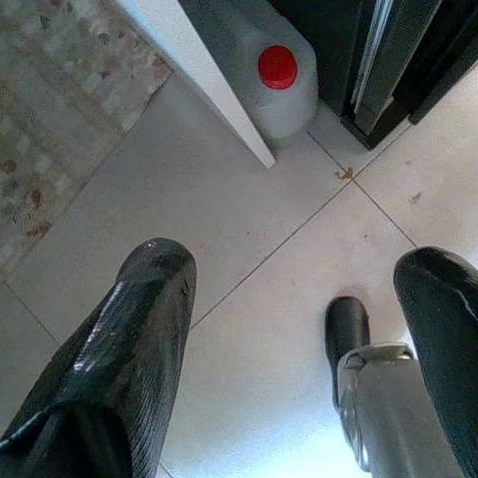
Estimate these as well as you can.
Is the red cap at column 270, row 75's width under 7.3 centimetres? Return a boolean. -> true
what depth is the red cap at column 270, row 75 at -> Maybe 45.3 centimetres.
